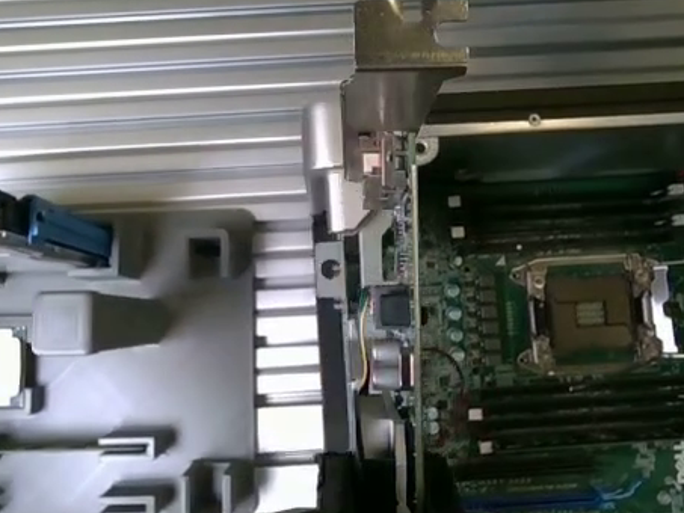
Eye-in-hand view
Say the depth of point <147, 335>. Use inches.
14.7
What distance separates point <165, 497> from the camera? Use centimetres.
38.2
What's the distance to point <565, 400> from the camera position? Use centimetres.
38.7
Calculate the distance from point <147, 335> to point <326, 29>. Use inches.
9.9
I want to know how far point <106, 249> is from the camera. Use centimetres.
37.1
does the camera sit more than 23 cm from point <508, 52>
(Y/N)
Y
